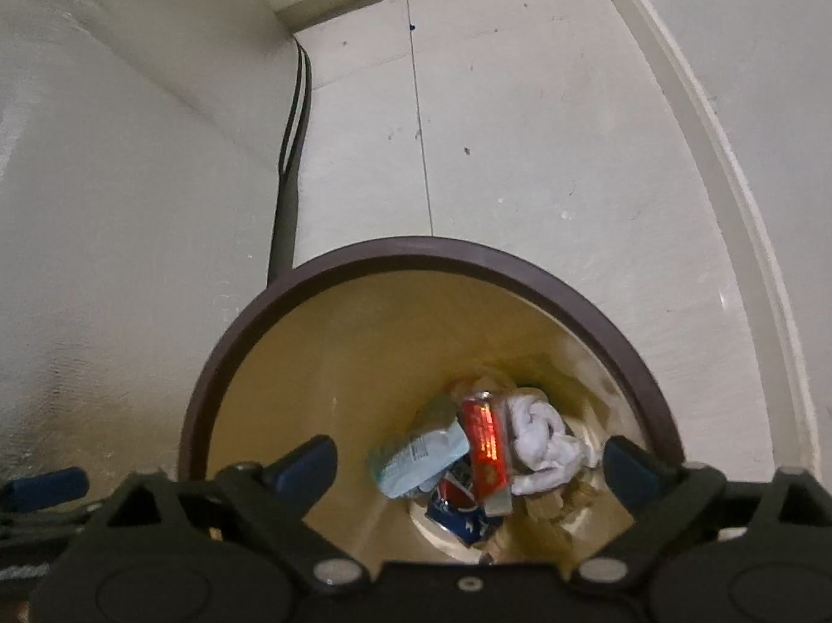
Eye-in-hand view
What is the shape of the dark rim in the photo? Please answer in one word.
Circular
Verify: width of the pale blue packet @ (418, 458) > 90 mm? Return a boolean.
false
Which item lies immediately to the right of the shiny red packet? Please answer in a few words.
A crumpled white item
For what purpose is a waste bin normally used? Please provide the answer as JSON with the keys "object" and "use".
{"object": "waste bin", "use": "holding rubbish until it is disposed of"}
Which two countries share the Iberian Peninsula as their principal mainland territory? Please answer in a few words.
Spain and Portugal
